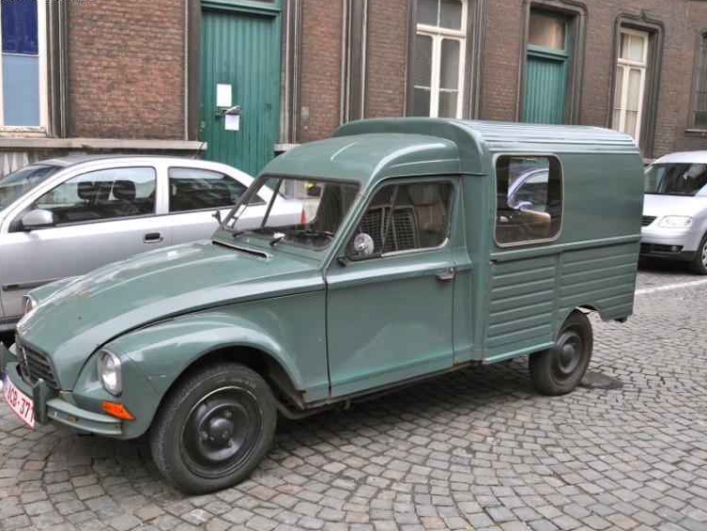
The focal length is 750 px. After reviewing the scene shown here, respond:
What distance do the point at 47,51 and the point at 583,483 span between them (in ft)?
31.1

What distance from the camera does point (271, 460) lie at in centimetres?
440

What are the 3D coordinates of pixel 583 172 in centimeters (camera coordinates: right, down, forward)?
(168, -68, 561)

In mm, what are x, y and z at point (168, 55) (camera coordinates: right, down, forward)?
(-2832, -3205, 11385)

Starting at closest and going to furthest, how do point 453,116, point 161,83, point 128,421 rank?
point 128,421
point 161,83
point 453,116

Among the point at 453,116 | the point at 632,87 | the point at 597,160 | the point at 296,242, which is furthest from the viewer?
the point at 632,87

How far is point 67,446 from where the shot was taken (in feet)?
14.6

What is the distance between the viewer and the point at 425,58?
15.0 metres

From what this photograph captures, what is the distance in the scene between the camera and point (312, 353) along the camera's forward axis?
4.26 m

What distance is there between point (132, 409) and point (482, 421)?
2.56 metres

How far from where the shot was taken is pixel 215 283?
4116 millimetres

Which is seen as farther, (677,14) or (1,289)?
(677,14)

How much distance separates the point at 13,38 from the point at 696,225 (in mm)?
10398

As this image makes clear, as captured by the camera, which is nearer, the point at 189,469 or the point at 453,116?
the point at 189,469

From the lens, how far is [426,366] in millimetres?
4792

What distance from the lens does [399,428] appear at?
4999 mm

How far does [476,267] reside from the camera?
195 inches

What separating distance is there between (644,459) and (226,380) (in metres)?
2.66

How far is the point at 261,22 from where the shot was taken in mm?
12649

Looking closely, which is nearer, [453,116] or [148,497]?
[148,497]

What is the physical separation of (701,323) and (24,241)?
23.1 feet

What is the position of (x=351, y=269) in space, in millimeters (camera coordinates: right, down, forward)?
(-13, 23, 4439)

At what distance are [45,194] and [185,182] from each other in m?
1.32
